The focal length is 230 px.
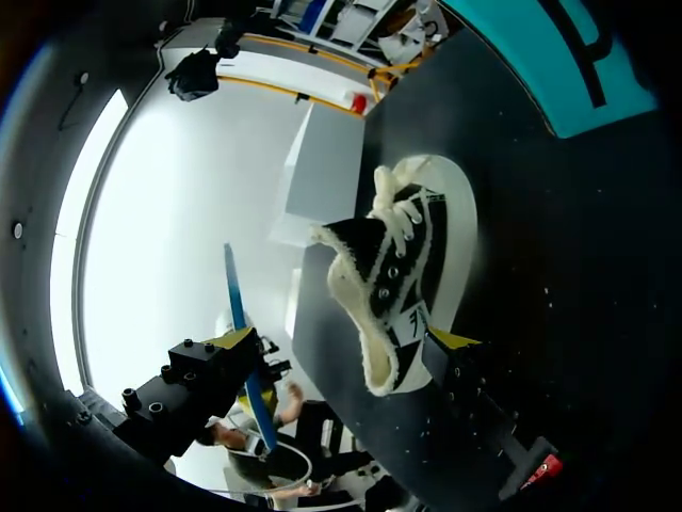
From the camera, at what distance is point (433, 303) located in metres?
0.180

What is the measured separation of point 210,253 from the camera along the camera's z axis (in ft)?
4.461

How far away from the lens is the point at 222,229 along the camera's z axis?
4.604 feet

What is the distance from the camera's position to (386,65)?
167.6cm

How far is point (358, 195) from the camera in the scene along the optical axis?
0.455 metres

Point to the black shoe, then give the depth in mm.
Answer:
[403,285], 173 mm

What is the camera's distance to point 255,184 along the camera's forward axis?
150.8 centimetres

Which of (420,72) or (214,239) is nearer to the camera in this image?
(420,72)

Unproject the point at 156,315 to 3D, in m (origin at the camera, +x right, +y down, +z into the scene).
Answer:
(-1.307, 0.432, 1.138)

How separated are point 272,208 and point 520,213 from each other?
158.5 centimetres

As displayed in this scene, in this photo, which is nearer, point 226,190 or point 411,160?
point 411,160

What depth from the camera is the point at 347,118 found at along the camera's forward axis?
474mm

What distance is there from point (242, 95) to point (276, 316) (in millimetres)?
1870

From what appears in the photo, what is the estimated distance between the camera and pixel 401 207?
187 millimetres

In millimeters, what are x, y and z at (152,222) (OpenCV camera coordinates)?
(-1356, -223, 1182)

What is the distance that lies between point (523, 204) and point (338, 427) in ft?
6.842

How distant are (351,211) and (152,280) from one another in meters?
1.535

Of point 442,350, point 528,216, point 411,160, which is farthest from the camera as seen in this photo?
point 411,160
